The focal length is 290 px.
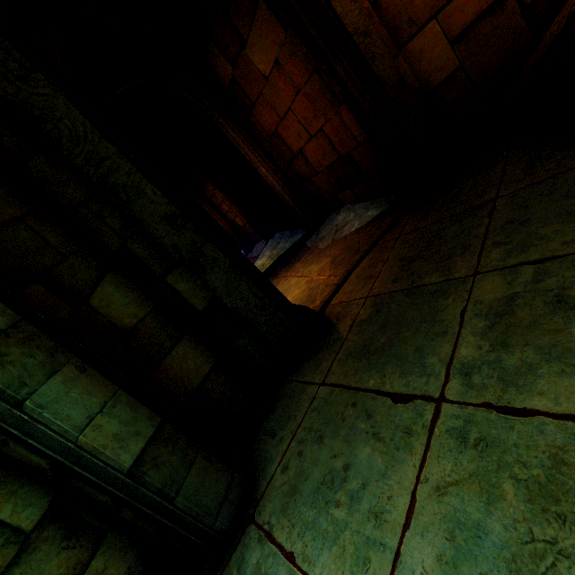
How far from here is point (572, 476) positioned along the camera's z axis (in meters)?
1.12

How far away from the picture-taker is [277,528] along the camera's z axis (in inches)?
73.7

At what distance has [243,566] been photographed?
6.05 ft

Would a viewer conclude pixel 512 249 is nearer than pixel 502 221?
Yes

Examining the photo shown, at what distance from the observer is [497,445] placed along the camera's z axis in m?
1.37

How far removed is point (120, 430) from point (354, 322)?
2199 mm

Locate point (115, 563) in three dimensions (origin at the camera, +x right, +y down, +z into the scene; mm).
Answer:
(-1080, 1734, 1805)

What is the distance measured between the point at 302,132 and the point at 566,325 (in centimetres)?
526

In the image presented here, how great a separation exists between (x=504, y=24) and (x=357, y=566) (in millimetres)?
5520

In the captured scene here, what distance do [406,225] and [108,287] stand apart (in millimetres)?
3531

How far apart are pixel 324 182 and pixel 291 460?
548 cm

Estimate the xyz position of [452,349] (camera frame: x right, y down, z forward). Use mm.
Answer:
(1109, 414, 1934)

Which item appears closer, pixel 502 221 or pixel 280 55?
pixel 502 221

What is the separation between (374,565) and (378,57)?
15.4 feet

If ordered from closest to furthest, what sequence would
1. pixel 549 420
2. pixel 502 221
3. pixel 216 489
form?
1. pixel 549 420
2. pixel 216 489
3. pixel 502 221

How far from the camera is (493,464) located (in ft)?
4.34

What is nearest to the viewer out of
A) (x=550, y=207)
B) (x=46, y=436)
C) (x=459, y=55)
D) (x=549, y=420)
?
(x=549, y=420)

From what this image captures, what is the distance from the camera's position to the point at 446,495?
136cm

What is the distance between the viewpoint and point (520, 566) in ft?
3.44

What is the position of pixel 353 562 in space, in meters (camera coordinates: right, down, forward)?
(0.33, 1.37, 1.43)

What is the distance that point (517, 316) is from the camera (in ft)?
5.81

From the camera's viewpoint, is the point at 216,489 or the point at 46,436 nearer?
the point at 46,436

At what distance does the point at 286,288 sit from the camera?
5824mm
